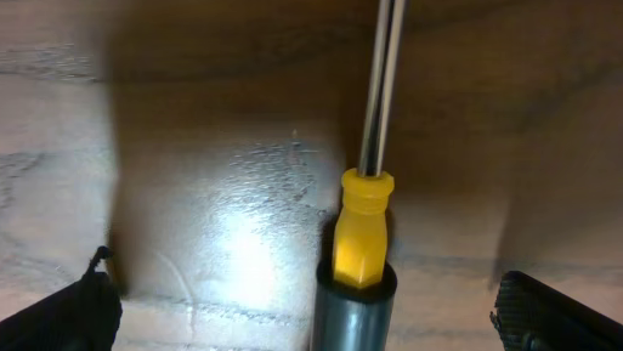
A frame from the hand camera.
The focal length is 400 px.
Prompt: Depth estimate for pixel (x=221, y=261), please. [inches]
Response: 3.9 inches

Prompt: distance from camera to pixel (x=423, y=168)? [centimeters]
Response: 8.9 centimeters

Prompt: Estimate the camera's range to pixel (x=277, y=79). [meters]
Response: 0.079 meters

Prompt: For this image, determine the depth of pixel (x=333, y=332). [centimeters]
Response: 8.8 centimeters

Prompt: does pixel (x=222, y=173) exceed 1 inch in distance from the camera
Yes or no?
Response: yes

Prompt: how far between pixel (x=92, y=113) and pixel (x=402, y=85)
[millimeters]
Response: 65 millimeters

